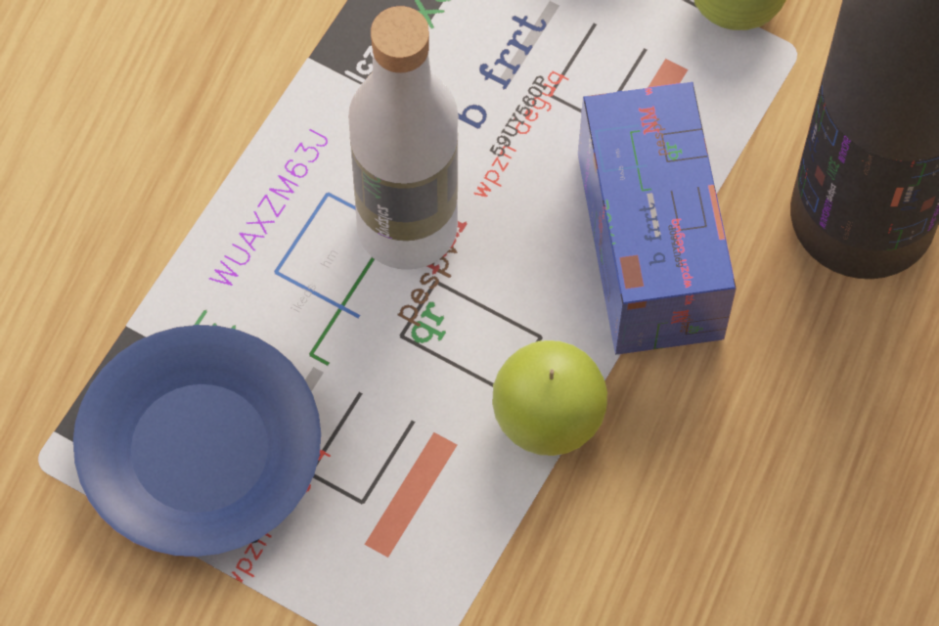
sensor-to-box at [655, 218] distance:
153 centimetres
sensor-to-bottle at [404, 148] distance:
147 centimetres
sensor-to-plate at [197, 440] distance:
155 centimetres
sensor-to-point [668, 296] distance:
151 centimetres
